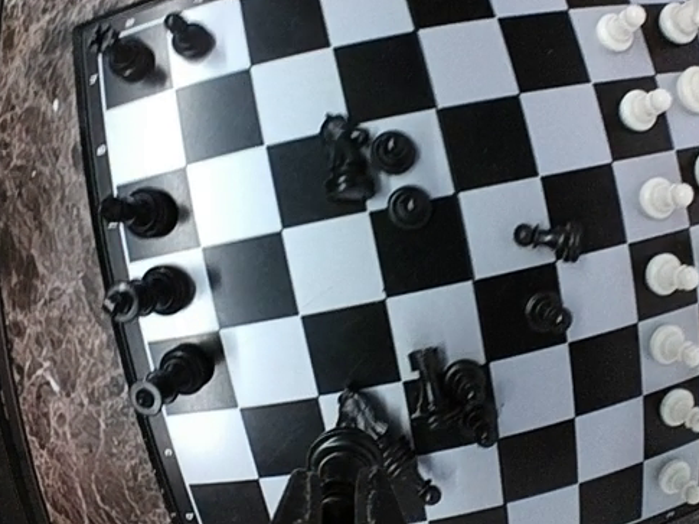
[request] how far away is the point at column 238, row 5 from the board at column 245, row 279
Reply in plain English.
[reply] Estimated: 4.2 inches.
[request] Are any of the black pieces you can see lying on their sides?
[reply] Yes, some of the black pieces have toppled over.
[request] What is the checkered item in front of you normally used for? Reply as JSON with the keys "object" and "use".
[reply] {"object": "chessboard", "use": "playing chess"}
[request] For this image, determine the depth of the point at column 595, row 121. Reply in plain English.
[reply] 6.6 inches, roughly.
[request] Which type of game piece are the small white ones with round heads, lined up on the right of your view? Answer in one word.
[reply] Pawns
